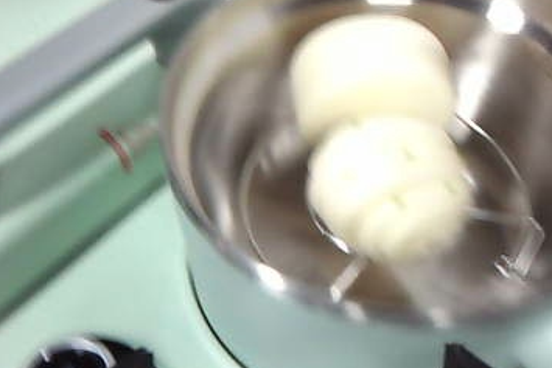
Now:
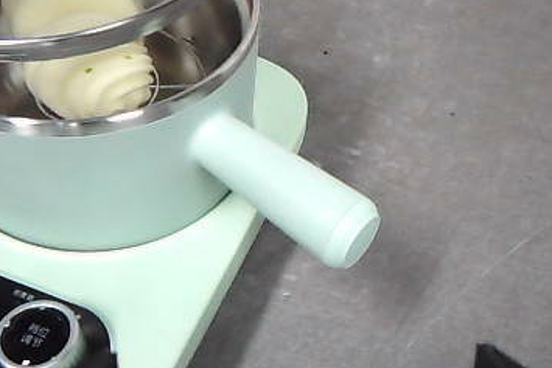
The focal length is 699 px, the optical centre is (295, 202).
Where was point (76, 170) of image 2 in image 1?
[361, 355]
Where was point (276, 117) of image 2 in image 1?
out of view
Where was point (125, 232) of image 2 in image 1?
out of view
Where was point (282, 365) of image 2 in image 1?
out of view
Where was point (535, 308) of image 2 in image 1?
out of view
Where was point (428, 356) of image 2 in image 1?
out of view
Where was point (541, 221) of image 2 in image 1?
out of view
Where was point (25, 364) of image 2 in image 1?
out of view
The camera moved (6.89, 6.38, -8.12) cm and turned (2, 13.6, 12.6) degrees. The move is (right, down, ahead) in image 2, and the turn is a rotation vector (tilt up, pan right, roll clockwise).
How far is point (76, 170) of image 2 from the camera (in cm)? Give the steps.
Match in image 1: (361, 355)
Lens distortion: small
With the camera's turn undone = (361, 355) rotated by (-2, -13.6, -12.6) degrees = (230, 381)
Disparity in y = 381 - 170 = 211 px
Pixels from centre = 381 - 202 = 179 px
Depth = (focal length * move down - pixels from centre * move ahead) / disparity = (699 * 6.38 - 179 * (-8.12)) / 211 = (4459.62 - (-1453.48)) / 211 = 5913.1 / 211 = 28.0 cm
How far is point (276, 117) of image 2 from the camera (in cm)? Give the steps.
Match in image 1: out of view, so can't triangulate
Depth by eye ~ 39.5 cm
